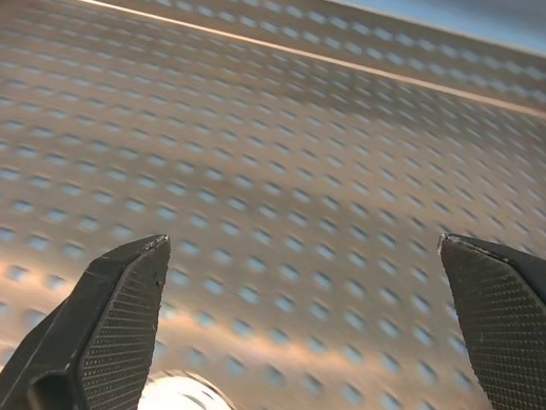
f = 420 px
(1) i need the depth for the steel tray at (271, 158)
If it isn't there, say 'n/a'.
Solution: It's about 273 mm away.
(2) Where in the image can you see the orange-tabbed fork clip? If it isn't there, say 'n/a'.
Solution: n/a
